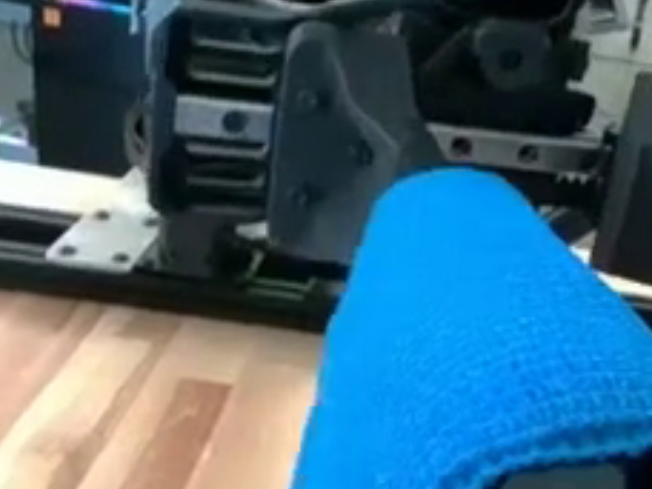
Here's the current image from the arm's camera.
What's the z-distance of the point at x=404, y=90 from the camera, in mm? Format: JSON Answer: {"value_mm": 227}
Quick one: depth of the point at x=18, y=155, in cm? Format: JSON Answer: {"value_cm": 257.7}
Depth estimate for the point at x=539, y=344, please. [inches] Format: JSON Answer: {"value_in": 3.9}
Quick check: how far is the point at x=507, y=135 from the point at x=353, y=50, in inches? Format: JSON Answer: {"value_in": 2.2}
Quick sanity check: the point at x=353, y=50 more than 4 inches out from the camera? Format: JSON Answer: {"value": true}
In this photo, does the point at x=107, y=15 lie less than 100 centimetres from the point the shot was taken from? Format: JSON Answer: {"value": false}
